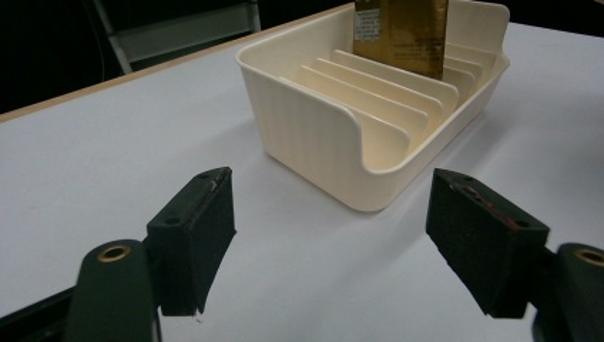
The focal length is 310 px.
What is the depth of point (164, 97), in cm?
38.5
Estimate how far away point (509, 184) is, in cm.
24.7
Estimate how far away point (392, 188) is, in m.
0.216
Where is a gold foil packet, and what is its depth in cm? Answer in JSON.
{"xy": [399, 24], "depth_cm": 29.9}
